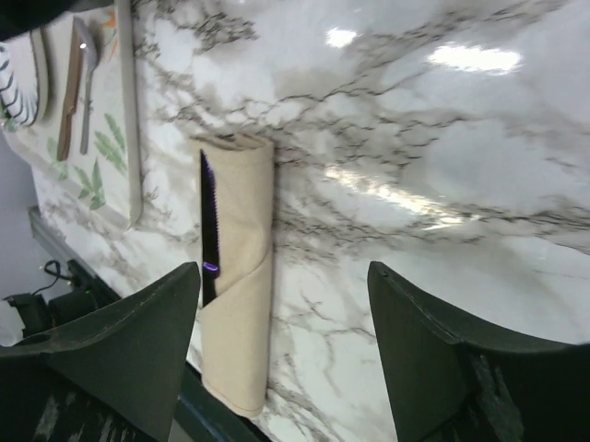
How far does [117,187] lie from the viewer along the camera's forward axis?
43.5 cm

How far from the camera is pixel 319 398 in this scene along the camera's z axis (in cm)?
31.1

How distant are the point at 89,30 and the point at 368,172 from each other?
0.34 m

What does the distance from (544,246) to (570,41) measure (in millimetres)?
90

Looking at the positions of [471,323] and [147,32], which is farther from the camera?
[147,32]

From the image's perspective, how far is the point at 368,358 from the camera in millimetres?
263

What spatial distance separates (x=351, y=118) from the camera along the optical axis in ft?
0.72

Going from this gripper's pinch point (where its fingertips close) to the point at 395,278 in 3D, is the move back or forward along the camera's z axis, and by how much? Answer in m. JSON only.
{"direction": "back", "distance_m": 0.027}

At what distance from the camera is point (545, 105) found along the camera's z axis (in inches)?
6.25

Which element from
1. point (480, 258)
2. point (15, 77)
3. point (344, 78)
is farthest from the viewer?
point (15, 77)

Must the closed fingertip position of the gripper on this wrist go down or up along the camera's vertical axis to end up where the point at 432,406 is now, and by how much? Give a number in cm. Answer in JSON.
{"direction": "down", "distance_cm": 2.2}

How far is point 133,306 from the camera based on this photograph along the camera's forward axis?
0.10 meters

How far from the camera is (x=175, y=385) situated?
0.12 meters

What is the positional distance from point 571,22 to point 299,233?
0.19m

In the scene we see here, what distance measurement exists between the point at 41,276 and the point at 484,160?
36.90 inches

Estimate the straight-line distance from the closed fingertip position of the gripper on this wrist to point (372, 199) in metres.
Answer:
0.10

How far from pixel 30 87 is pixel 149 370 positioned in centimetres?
56.0

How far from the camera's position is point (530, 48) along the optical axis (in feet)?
0.51

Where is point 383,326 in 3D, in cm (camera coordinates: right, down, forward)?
(3.0, 3.6, 12.4)

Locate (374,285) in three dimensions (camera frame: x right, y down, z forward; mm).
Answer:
(29, 24, 138)

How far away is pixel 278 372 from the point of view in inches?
13.32

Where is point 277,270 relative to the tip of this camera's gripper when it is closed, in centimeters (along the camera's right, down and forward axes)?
(-1.1, 2.0, 15.2)

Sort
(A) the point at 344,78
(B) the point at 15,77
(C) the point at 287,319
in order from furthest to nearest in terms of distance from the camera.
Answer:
(B) the point at 15,77, (C) the point at 287,319, (A) the point at 344,78

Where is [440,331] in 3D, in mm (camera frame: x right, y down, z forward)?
(31, 24, 78)

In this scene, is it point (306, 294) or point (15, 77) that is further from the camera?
point (15, 77)

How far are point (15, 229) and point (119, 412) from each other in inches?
33.24

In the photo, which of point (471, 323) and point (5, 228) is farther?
point (5, 228)
